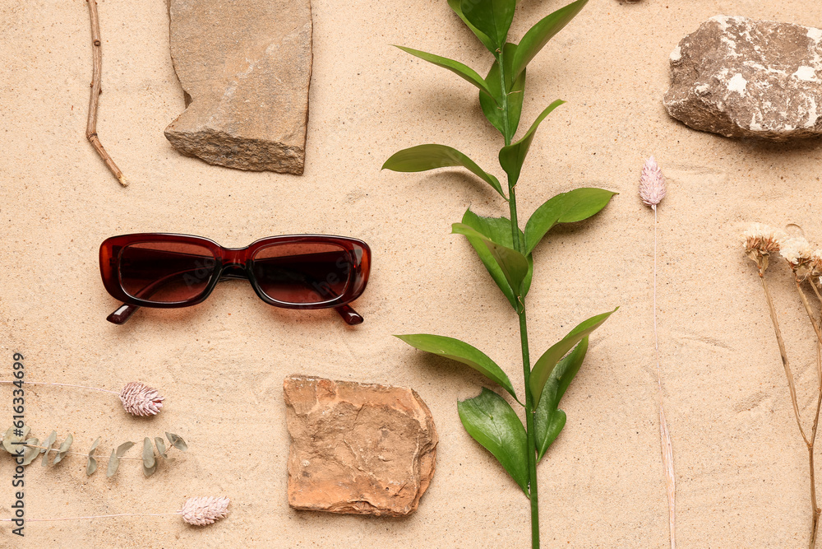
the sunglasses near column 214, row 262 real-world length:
14.3 cm
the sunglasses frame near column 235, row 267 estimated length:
14.4 cm
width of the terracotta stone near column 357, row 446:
8.2 cm
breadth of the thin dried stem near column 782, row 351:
0.4 cm
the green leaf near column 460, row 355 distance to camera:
36.7 cm
